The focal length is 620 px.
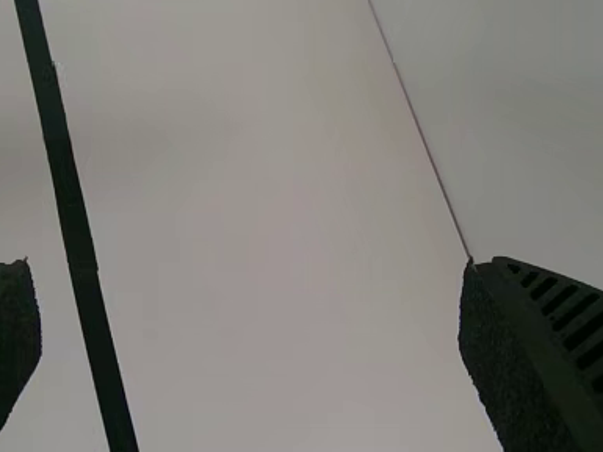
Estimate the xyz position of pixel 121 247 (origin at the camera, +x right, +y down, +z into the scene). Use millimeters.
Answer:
(-134, 16, 455)

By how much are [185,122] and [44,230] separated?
0.142 metres

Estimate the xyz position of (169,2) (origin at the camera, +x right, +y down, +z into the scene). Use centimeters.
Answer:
(-11.7, -19.8, 54.6)

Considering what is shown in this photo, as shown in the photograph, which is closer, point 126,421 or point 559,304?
point 559,304

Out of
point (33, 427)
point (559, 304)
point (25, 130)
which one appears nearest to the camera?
point (559, 304)

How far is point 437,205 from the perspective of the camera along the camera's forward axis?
546mm

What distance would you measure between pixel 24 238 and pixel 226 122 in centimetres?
18.4

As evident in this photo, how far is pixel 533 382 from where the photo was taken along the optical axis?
8.2 cm

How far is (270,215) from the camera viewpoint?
0.498 meters

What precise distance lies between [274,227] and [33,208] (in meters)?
0.182

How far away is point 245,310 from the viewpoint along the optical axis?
0.464m

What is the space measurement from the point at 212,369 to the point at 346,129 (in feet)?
0.793

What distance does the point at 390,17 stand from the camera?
0.583 metres

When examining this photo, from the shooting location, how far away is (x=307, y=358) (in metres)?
0.464

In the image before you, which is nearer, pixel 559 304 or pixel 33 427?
pixel 559 304

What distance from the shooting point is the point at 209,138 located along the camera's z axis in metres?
0.508

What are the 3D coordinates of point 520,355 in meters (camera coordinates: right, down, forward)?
(0.031, 0.018, 0.087)

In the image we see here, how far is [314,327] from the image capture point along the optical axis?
474 mm

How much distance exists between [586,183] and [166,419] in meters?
0.326

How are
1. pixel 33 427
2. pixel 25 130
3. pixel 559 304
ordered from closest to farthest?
pixel 559 304, pixel 33 427, pixel 25 130

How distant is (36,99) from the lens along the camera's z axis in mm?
479

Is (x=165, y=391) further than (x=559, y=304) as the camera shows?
Yes

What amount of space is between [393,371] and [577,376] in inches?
16.21
